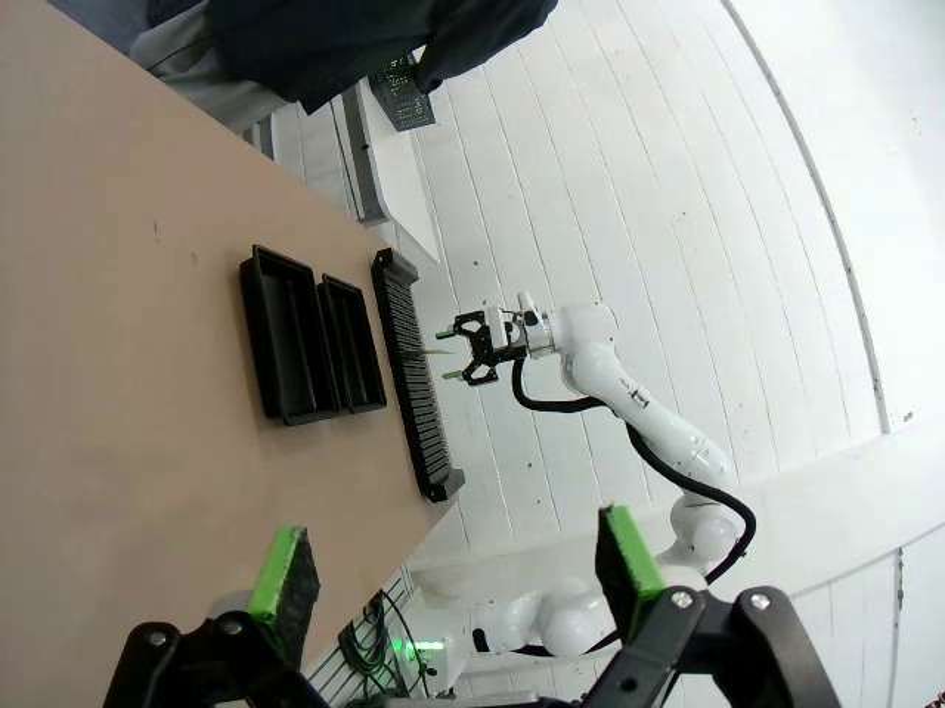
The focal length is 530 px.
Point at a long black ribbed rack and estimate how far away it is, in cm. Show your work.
Pixel: (392, 272)
Opposite edges: (387, 249), (445, 499)
Size in pixels = sqrt((445 - 387)^2 + (499 - 249)^2) = 257 px
True size ≈ 47.0 cm
Depth = focal length * true size / size in pixels = 530 * 47.0 / 257 = 96.9 cm
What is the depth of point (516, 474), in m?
2.081
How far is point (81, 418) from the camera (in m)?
0.276
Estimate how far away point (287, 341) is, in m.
0.582
